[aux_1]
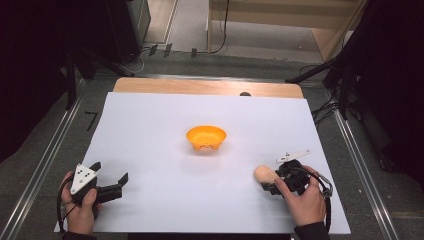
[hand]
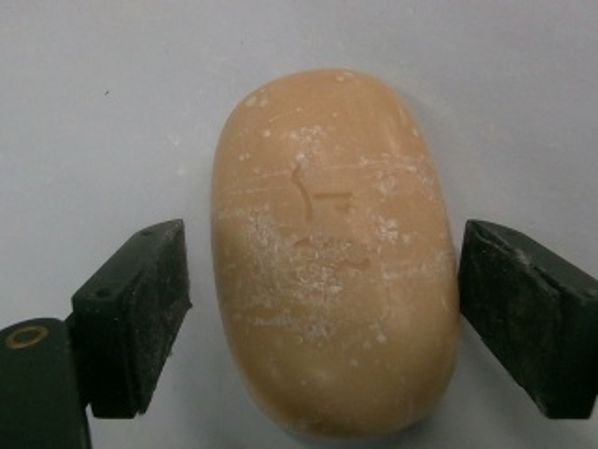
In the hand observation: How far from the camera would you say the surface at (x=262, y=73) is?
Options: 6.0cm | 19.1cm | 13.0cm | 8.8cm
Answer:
13.0cm
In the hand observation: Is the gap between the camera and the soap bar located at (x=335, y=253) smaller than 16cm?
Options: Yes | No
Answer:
Yes
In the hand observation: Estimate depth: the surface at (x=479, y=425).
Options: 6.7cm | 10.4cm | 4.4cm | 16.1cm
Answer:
10.4cm
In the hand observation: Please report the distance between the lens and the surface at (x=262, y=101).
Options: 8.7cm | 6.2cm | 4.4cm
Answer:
8.7cm
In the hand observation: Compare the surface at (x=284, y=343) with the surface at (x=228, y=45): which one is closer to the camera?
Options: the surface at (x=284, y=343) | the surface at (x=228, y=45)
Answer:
the surface at (x=284, y=343)
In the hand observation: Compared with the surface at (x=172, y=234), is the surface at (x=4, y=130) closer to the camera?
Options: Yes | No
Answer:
No
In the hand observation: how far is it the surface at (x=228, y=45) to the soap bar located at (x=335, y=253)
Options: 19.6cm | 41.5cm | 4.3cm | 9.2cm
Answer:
9.2cm
